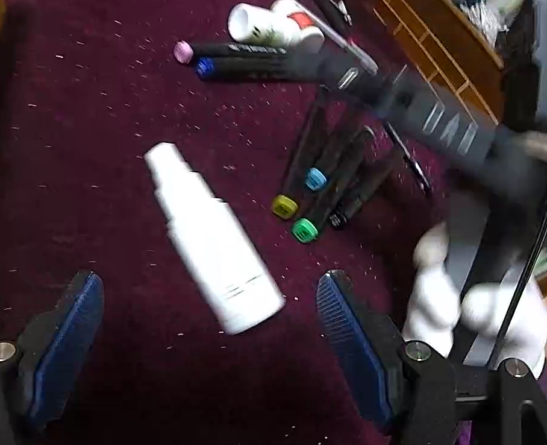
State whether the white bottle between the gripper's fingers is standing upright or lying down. The white bottle is lying down on its side.
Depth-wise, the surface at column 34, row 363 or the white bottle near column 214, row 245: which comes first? surface at column 34, row 363
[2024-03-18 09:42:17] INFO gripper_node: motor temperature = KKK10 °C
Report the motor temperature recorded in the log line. KKK10 °C
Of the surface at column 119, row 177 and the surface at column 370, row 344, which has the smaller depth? surface at column 370, row 344
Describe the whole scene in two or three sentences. A white bottle lies on a dark purple, speckled surface between the two fingers of a gripper. Beyond it is a group of dark pens with coloured ends, along with more pens and a small white container near the top. Part of the gripper's dark arm blocks the view on the right, where something white and rounded can also be seen.
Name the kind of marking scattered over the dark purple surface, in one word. Specks
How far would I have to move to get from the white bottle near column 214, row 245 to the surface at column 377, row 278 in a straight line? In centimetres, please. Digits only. 13.0
